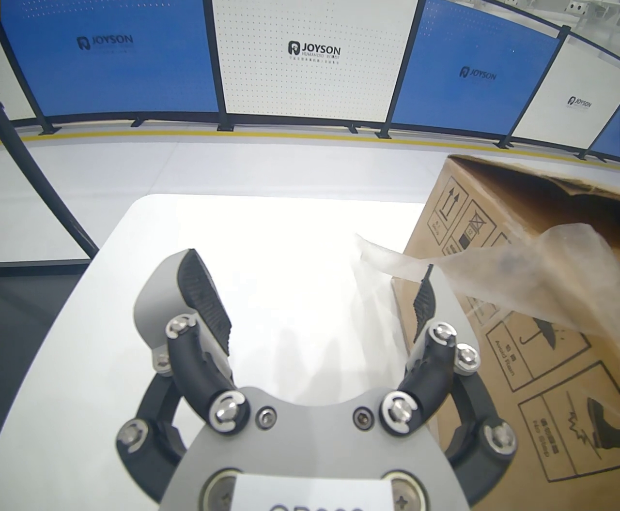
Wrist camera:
1. How much distance separates the camera from the surface at (334, 354)? No need to be exact. Use a full sentence.
In camera coordinates, the surface at (334, 354) has a depth of 235mm.
2. Is the surface at (108, 488) in excess of 100mm from the lens? (Y/N)
Y
3. Estimate depth: the surface at (284, 36). No need to be exact. Use a full sentence.
The distance between the camera and the surface at (284, 36) comes out to 1613mm.
4. Find the depth of the surface at (293, 313). No need to be exact. Use a full sentence.
The surface at (293, 313) is at a depth of 260mm.
5. Can you tell me which is farther away, the surface at (339, 109) or the surface at (188, 211)? Use a full sentence.
From the camera's viewpoint, the farther of the surface at (339, 109) and the surface at (188, 211) is the surface at (339, 109).
6. From this vantage point, how far off is the surface at (371, 153)? No need to be exact. Use a full sentence.
The range from the camera to the surface at (371, 153) is 1998mm.
7. How far do you reckon the surface at (339, 109) is from the surface at (284, 36)? No need to be exact. Use a full sentence.
The vector from the surface at (339, 109) to the surface at (284, 36) has a length of 704mm.
8. The surface at (371, 153) from the surface at (293, 313), distance? No need to be exact. Use a full sentence.
The surface at (371, 153) and the surface at (293, 313) sit about 2045mm from each other.
